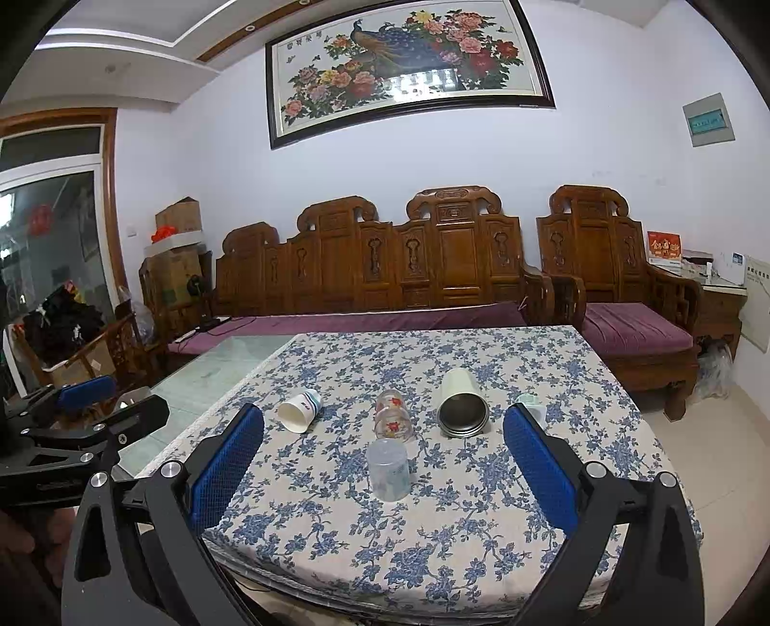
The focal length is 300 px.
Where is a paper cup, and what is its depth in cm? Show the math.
Pixel: (301, 409)
Edges: (292, 397), (310, 423)
Apparent size = √((310 − 292)² + (423 − 397)²) = 32 px
True size ≈ 6.0 cm
Depth = focal length × true size ÷ apparent size = 300 × 6.0 ÷ 32 = 56.2 cm
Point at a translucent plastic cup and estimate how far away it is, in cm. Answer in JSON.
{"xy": [386, 455], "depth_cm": 36.5}
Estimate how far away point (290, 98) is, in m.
1.491
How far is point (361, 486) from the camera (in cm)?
40.5
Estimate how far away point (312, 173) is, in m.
1.660
